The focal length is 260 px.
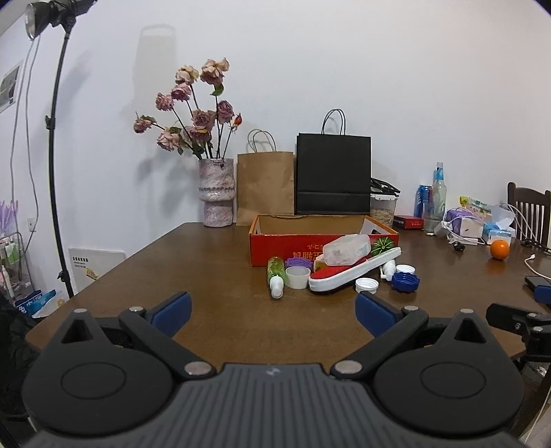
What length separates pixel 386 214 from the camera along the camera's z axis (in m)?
0.86

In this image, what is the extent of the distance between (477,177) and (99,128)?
1750 millimetres

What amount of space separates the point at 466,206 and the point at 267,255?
89.1cm

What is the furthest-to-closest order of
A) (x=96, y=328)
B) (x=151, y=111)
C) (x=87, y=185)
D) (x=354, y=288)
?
(x=87, y=185), (x=151, y=111), (x=354, y=288), (x=96, y=328)

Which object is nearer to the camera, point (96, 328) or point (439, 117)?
point (96, 328)

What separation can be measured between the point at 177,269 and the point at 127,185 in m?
0.69

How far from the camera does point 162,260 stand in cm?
55.6

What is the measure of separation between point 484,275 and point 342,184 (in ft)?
1.74

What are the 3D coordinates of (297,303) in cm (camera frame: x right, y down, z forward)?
(3.6, 11.4, 38.7)

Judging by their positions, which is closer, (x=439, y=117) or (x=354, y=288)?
(x=354, y=288)

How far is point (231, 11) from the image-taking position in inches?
30.67

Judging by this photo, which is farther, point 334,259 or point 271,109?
point 271,109

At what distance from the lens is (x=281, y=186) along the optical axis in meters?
0.88

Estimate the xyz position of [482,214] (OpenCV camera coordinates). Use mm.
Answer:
(885, -68, 827)

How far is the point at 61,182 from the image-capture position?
0.98 meters

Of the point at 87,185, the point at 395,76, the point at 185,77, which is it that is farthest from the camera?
the point at 87,185

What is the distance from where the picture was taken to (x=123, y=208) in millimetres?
1004

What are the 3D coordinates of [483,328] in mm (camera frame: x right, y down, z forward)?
(77, 36, 65)

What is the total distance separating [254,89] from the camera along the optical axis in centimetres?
86.6

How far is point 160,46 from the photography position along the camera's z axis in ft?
2.71

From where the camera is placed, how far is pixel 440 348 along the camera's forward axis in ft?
0.20

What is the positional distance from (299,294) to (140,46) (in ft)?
3.97

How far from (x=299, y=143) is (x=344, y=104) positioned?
26.4 cm
